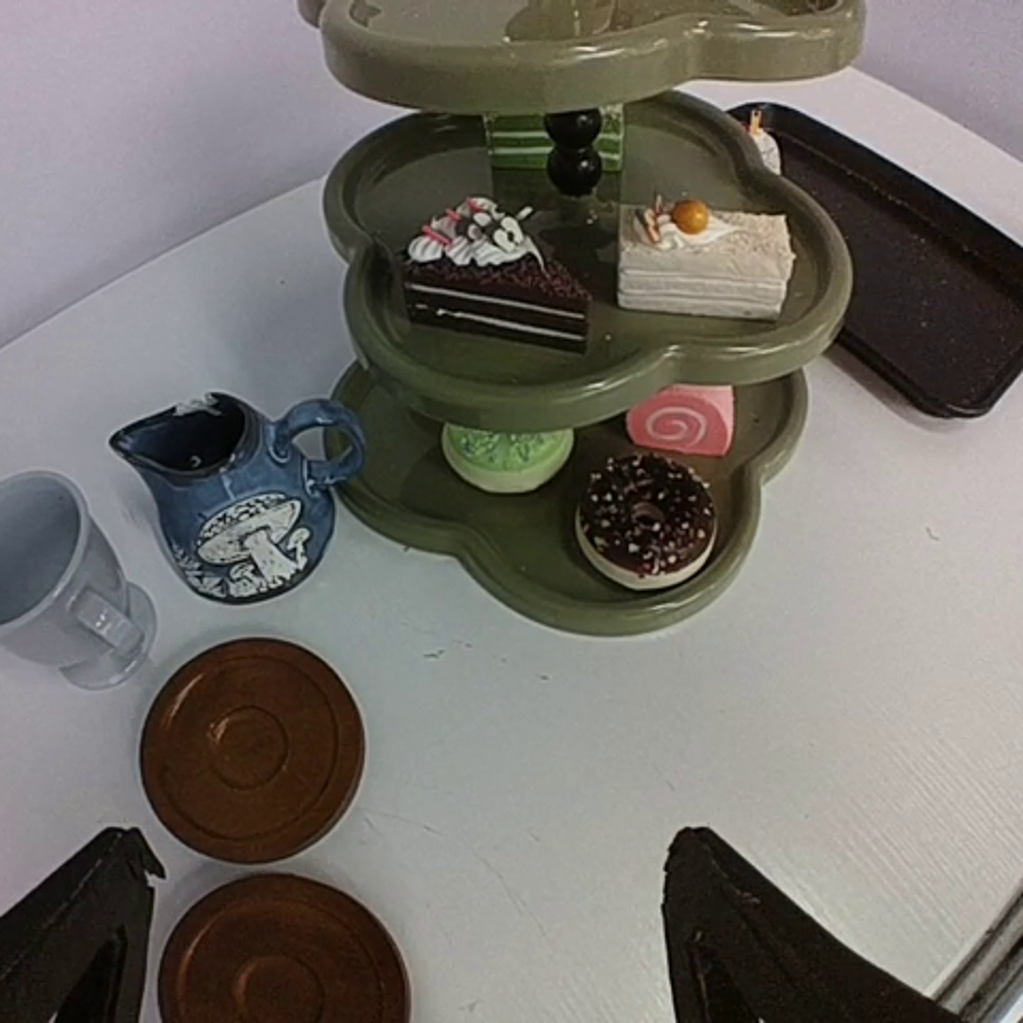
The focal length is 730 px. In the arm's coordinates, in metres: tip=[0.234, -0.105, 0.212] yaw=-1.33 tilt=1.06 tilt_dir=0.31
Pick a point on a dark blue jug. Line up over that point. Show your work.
Dark blue jug: pixel (237, 495)
Going straight down, the gripper lands at: (480, 920)
Offset right in the image ≈ -0.100 m
Offset up in the image ≈ 0.178 m
Image right, in the arm's axes = (cos(yaw), sin(yaw)) = (cos(-1.33), sin(-1.33)) = (0.238, -0.971)
Image up, in the arm's axes = (-sin(yaw), cos(yaw)) = (0.971, 0.238)
Move = offset right × image right + offset up × image up = -0.100 × (0.238, -0.971) + 0.178 × (0.971, 0.238) = (0.149, 0.139) m
Target = tip + move = (0.234, -0.105) + (0.149, 0.139) = (0.383, 0.034) m
Distance to move = √(0.149² + 0.139²) = 0.204 m
Lined up to begin with (within 0.02 m)? 0.204 ≥ 0.02, so no
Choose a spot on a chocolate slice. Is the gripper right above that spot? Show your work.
Chocolate slice: pixel (493, 273)
Going straight down, the gripper lands at: (480, 920)
Offset right in the image ≈ 0.022 m
Offset up in the image ≈ 0.194 m
Image right, in the arm's axes = (cos(yaw), sin(yaw)) = (cos(-1.33), sin(-1.33)) = (0.238, -0.971)
Image up, in the arm's axes = (-sin(yaw), cos(yaw)) = (0.971, 0.238)
Move = offset right × image right + offset up × image up = 0.022 × (0.238, -0.971) + 0.194 × (0.971, 0.238) = (0.194, 0.025) m
Target = tip + move = (0.234, -0.105) + (0.194, 0.025) = (0.428, -0.080) m
Distance to move = √(0.194² + 0.025²) = 0.196 m
Lined up (within 0.02 m)? 0.196 ≥ 0.02, so no
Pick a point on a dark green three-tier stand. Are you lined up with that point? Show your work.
Dark green three-tier stand: pixel (585, 602)
Going straight down, the gripper lands at: (480, 920)
Offset right in the image ≈ 0.055 m
Offset up in the image ≈ 0.141 m
Image right, in the arm's axes = (cos(yaw), sin(yaw)) = (cos(-1.33), sin(-1.33)) = (0.238, -0.971)
Image up, in the arm's axes = (-sin(yaw), cos(yaw)) = (0.971, 0.238)
Move = offset right × image right + offset up × image up = 0.055 × (0.238, -0.971) + 0.141 × (0.971, 0.238) = (0.150, -0.020) m
Target = tip + move = (0.234, -0.105) + (0.150, -0.020) = (0.384, -0.125) m
Distance to move = √(0.150² + (-0.020)²) = 0.151 m
Lined up (within 0.02 m)? 0.151 ≥ 0.02, so no
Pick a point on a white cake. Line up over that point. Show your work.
White cake: pixel (704, 252)
Going straight down, the gripper lands at: (480, 920)
Offset right in the image ≈ 0.099 m
Offset up in the image ≈ 0.198 m
Image right, in the arm's axes = (cos(yaw), sin(yaw)) = (cos(-1.33), sin(-1.33)) = (0.238, -0.971)
Image up, in the arm's axes = (-sin(yaw), cos(yaw)) = (0.971, 0.238)
Move = offset right × image right + offset up × image up = 0.099 × (0.238, -0.971) + 0.198 × (0.971, 0.238) = (0.216, -0.049) m
Target = tip + move = (0.234, -0.105) + (0.216, -0.049) = (0.450, -0.154) m
Distance to move = √(0.216² + (-0.049)²) = 0.221 m
Lined up to begin with (within 0.02 m)? 0.221 ≥ 0.02, so no
